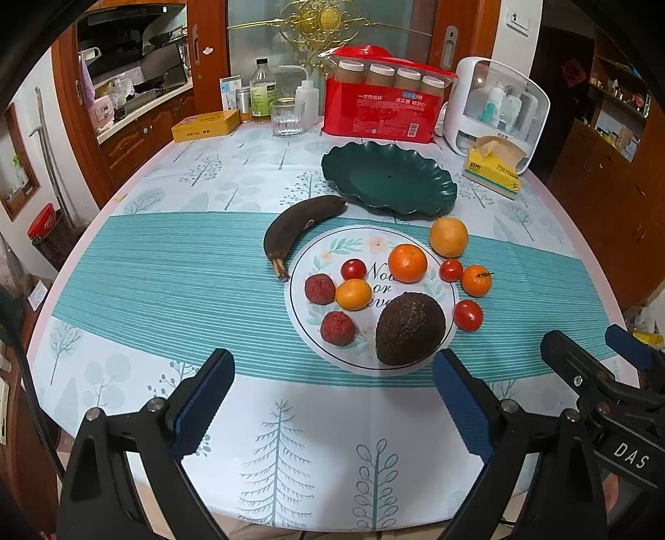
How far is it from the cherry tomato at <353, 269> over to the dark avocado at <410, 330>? 9.6 cm
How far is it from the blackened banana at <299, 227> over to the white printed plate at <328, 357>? 16.0 cm
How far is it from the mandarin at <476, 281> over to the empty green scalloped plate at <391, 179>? 24.6 cm
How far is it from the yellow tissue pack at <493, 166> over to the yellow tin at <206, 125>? 70.0 cm
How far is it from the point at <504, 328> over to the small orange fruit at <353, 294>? 19.7 cm
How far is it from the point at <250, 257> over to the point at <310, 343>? 13.4 cm
